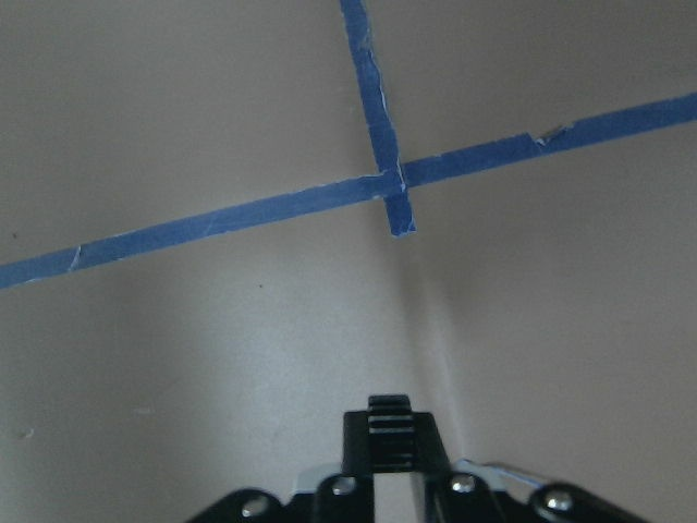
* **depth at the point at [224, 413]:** 22.4 centimeters
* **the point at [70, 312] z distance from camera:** 22.3 centimeters
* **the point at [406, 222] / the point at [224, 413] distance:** 11.6 centimeters
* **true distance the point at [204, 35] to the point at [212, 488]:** 19.5 centimeters
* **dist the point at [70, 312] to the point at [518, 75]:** 21.1 centimeters
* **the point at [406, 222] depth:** 20.3 centimeters
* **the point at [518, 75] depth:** 19.0 centimeters
